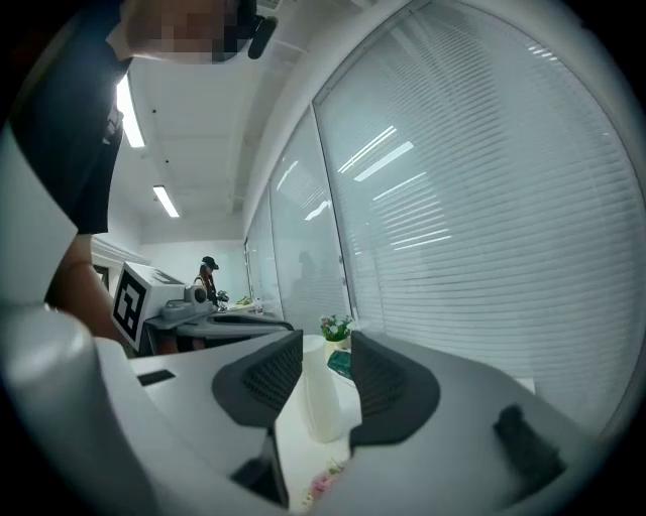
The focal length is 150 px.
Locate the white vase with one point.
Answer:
(321, 398)

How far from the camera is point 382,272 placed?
0.592 metres

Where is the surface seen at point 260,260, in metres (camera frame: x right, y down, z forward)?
(-1.010, 0.058, 2.310)

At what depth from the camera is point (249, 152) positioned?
245.9 centimetres

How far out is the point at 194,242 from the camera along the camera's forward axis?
3.464 m

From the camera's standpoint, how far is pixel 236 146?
2.067 m

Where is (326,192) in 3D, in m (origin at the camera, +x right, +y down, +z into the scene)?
(0.010, -0.362, 0.824)

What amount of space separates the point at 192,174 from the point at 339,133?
11.441 feet

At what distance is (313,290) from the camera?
3.326 ft

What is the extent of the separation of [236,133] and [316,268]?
8.429 ft

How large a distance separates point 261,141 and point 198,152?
1.232 metres

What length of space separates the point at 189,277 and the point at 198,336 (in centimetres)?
472.6

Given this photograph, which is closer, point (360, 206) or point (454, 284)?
point (454, 284)

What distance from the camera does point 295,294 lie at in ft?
4.185

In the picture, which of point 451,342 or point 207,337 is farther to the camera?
point 451,342

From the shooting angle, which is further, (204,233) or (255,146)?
(204,233)

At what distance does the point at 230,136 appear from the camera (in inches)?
74.26

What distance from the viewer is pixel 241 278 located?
3903mm
